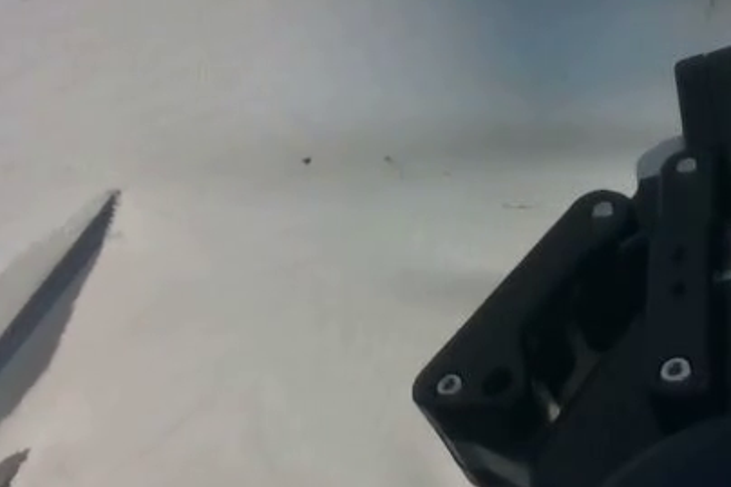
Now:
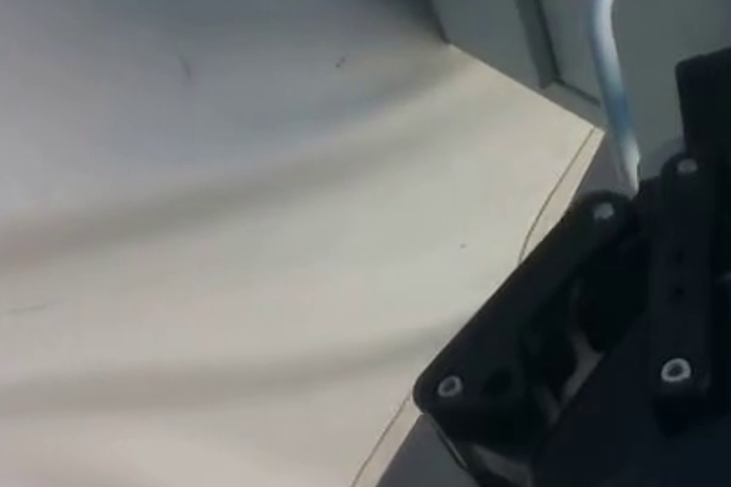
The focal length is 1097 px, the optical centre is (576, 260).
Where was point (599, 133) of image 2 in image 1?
out of view
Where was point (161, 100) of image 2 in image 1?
[683, 27]
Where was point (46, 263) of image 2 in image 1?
[546, 165]
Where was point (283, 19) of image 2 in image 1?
out of view
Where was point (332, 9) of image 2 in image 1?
out of view
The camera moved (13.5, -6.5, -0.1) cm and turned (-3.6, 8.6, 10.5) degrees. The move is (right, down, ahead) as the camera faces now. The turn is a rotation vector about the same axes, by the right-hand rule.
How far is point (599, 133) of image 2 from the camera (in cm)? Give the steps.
Same point in image 1: out of view, so can't triangulate
Estimated depth ≈ 69.3 cm
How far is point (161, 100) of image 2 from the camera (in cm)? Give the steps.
Same point in image 1: (683, 27)
Lens distortion: small
Corrected for the turn = (683, 27) rotated by (3.6, -8.6, -10.5) degrees = (468, -46)
Parallax in x = 468 - 161 = 307 px
Pixels from centre = 468 - 576 = -108 px
Depth = (focal length * move right - pixels from centre * move ahead) / parallax = (1097 * 13.5 - (-108) * (-0.1)) / 307 = (14809.5 - 10.8) / 307 = 14798.7 / 307 = 48.2 cm
